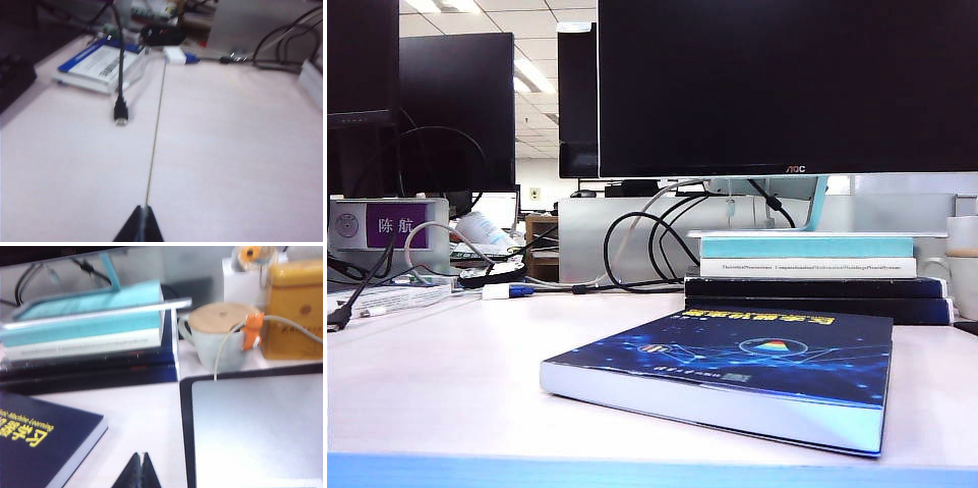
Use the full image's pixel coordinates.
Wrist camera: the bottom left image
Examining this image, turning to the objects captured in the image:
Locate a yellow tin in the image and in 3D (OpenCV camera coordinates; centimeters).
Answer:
(295, 310), at (17.2, -7.4, 30.4)

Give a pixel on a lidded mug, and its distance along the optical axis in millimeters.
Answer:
(222, 337), 300 millimeters

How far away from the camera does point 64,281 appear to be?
0.48m

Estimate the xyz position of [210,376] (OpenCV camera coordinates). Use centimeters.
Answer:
(6.9, 1.6, 34.3)

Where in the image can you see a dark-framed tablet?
(254, 430)

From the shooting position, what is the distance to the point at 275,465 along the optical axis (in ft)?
0.64

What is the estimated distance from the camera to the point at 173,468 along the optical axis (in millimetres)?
232

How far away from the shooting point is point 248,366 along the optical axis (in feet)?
1.16

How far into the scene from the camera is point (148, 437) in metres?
0.27

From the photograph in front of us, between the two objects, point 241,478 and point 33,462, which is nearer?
point 241,478

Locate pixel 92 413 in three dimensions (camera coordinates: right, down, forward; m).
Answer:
(-0.090, 0.059, 0.287)

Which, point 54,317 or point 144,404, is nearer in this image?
point 144,404

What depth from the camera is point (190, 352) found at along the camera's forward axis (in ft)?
1.35

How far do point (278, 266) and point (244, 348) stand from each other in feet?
0.39

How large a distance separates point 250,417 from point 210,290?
380 mm

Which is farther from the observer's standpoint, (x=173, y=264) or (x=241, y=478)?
(x=173, y=264)

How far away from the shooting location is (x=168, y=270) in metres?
0.52

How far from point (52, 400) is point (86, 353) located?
8.6 cm

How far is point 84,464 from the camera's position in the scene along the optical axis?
25.0 centimetres

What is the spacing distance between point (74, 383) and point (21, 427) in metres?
0.10
